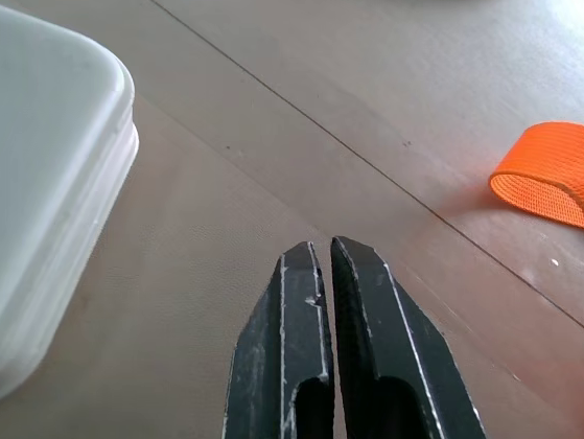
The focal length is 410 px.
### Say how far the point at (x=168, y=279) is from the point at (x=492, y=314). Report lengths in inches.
About 3.8 in.

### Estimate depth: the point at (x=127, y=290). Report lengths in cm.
About 11.3 cm.

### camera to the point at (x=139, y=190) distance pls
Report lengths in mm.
About 125 mm.

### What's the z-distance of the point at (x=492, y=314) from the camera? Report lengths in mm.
About 125 mm.

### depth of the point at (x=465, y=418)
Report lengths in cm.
About 5.5 cm.

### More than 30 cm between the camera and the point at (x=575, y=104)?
No.

